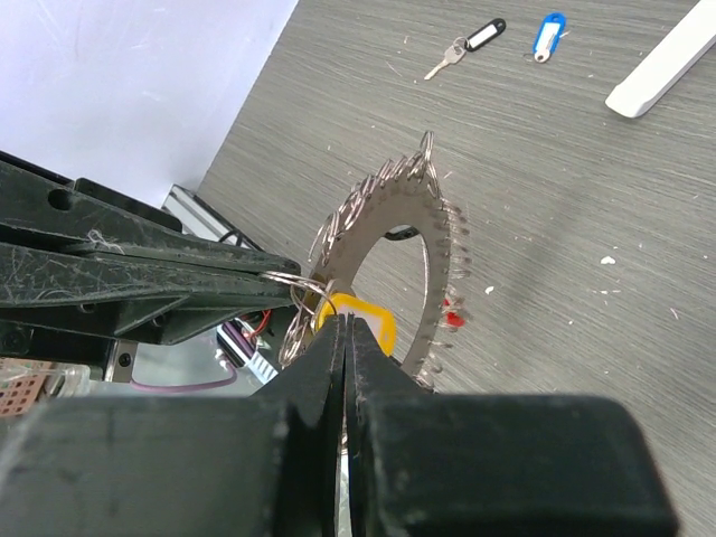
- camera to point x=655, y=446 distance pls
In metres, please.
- 0.339 metres
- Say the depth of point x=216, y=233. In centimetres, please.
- 67.1 centimetres
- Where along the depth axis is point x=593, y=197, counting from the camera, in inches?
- 15.7 inches
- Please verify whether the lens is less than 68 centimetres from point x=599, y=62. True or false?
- true
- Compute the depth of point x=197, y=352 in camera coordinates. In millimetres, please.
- 649 millimetres
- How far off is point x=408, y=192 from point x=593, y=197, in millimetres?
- 289 millimetres
